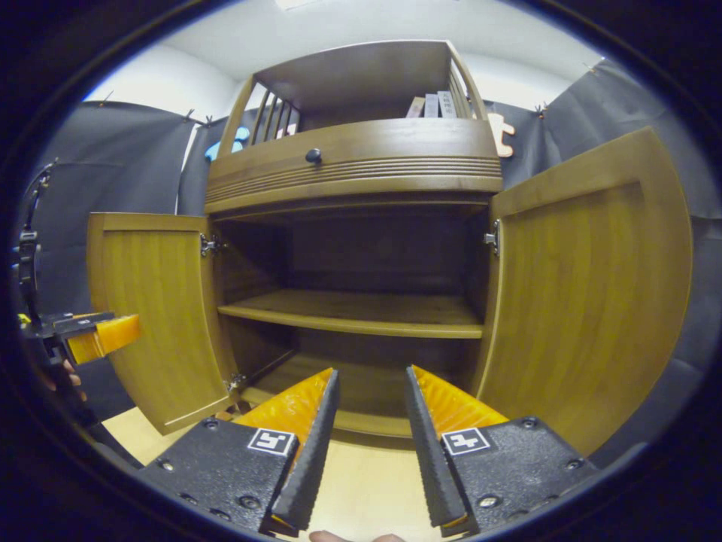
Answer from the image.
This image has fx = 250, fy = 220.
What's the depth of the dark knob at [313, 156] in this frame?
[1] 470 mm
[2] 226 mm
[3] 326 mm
[3]
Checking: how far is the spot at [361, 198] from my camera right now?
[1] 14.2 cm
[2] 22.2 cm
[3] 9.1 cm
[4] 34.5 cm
[4]
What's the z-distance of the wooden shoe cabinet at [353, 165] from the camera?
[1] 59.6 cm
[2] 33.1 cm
[2]
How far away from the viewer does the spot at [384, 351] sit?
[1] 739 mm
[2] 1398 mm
[1]
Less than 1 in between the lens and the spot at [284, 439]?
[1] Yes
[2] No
[2]
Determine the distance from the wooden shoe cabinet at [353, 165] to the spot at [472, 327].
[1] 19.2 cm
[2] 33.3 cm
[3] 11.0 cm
[2]
